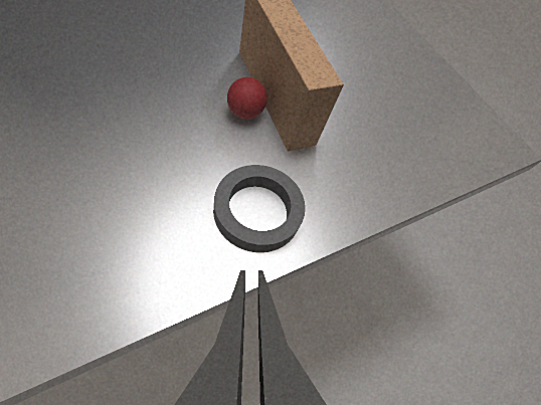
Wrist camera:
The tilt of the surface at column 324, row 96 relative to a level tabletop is 90 degrees.
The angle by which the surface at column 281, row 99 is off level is 90 degrees.
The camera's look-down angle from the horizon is 58 degrees.
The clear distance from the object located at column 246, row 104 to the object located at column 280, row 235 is 8.3 cm.
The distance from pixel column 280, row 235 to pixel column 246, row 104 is 19.0 cm.
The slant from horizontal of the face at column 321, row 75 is 0 degrees.
